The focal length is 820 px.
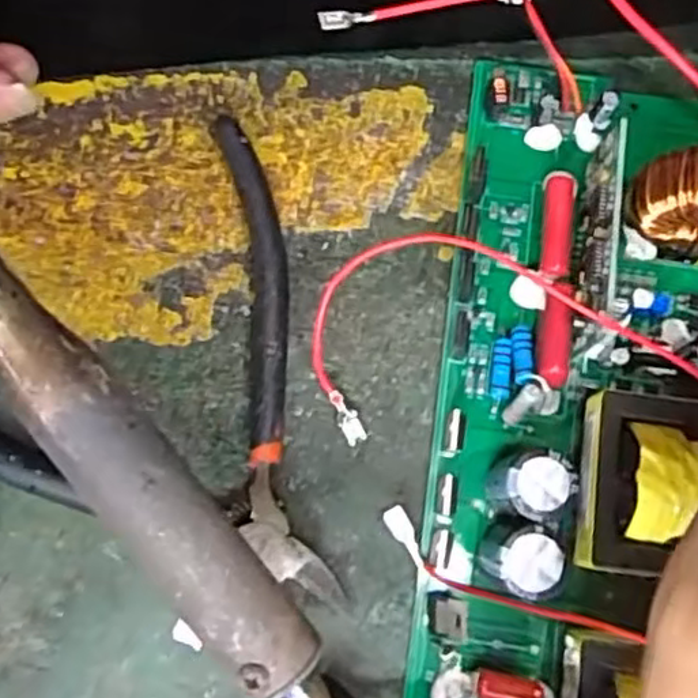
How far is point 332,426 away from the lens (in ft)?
0.777

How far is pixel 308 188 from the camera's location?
250mm

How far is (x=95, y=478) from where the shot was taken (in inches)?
6.39

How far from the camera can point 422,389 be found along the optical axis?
239 mm

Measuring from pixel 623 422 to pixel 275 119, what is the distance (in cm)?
13.7

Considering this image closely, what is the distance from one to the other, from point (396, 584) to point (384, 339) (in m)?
0.069

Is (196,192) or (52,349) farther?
(196,192)

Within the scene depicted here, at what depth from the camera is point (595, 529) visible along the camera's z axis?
0.657 ft

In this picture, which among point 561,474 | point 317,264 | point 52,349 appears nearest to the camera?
point 52,349

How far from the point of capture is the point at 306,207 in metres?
0.249

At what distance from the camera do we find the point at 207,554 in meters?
0.168

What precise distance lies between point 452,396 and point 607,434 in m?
0.046

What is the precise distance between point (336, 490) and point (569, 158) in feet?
0.397

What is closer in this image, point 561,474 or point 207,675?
point 561,474

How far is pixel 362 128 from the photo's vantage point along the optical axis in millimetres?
253

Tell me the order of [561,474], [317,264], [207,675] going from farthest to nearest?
1. [317,264]
2. [207,675]
3. [561,474]

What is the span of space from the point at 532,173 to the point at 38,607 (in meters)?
0.187

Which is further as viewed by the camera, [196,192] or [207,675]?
[196,192]

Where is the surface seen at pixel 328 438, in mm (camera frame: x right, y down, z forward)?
(-6, 26, 236)

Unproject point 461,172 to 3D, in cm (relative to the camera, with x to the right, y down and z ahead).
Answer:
(3.4, -5.4, 25.0)

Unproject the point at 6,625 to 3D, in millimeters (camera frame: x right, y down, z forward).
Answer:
(-92, 74, 224)

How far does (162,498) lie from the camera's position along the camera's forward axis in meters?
0.166
